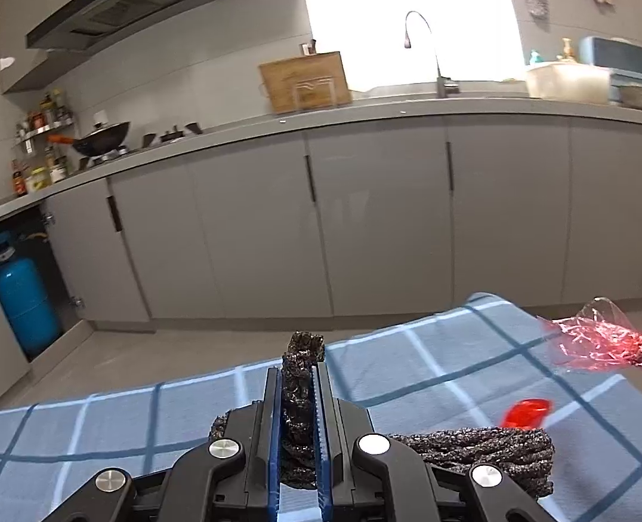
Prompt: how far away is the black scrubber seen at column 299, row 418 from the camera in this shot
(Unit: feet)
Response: 0.4 feet.

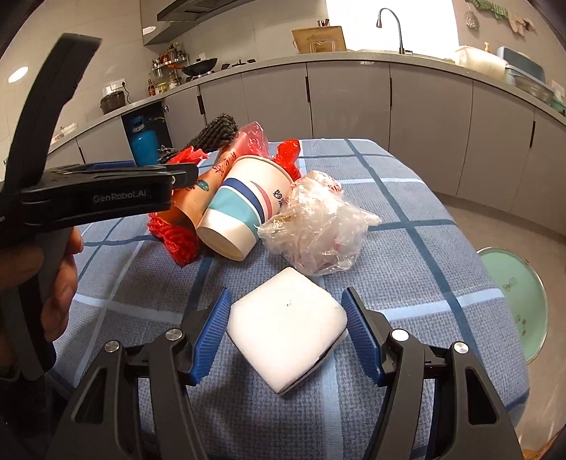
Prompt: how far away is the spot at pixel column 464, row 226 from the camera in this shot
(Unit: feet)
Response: 2.9 feet.

